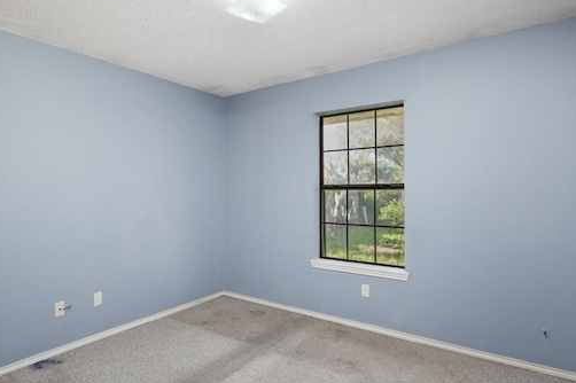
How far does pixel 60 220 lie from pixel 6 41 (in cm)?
141

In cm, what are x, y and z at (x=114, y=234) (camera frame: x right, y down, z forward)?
(-165, 41, 313)

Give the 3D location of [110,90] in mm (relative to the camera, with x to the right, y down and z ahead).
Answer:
(-1676, -958, 3102)

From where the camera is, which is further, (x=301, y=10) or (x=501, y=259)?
(x=501, y=259)

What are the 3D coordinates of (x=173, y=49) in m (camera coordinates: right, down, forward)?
(-0.99, -1.22, 2.87)

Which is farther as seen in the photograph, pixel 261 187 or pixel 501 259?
pixel 261 187

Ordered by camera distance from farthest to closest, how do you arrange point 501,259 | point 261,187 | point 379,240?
point 261,187, point 379,240, point 501,259

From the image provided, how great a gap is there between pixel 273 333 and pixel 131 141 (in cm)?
231

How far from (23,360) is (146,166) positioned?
1.89m

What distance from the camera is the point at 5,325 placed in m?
2.38

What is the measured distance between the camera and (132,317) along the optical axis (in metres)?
3.26

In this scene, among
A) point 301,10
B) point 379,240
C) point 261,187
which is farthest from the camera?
point 261,187

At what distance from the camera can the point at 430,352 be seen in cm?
283

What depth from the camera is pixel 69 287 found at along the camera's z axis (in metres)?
2.77

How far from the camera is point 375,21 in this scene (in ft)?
8.14

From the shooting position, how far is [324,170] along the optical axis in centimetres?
375

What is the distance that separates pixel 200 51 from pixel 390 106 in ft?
6.04

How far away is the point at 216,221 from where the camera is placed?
14.0 feet

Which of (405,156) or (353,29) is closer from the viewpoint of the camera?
(353,29)

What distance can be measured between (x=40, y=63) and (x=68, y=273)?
5.68ft

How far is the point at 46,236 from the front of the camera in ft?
8.61

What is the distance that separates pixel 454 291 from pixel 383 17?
87.4 inches

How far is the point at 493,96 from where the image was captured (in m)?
2.75
